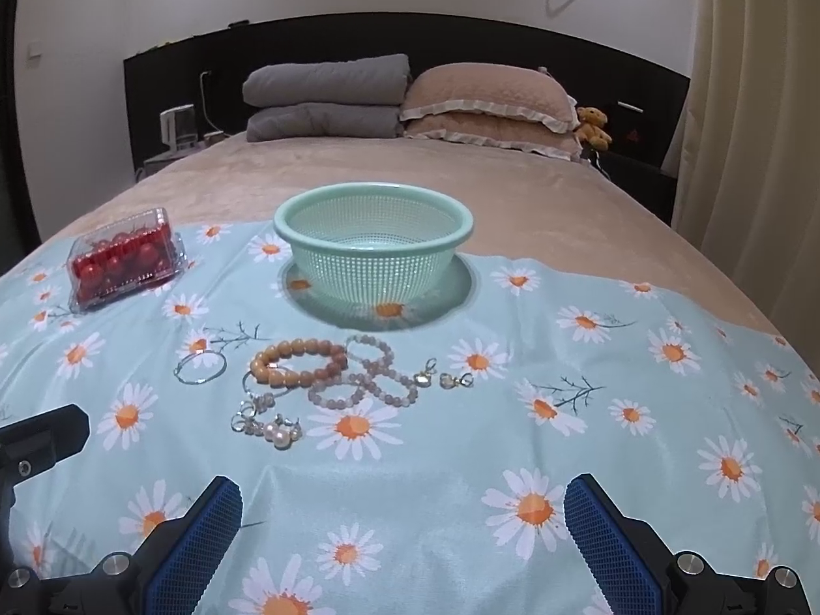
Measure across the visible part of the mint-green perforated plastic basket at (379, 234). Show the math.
Real size ≈ 15.3 cm
Opposite edges: (290, 244), (459, 244)
Apparent size = 459 − 290 = 169 px
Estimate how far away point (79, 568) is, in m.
0.185
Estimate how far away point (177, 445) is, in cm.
25.1
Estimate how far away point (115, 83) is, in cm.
140.4
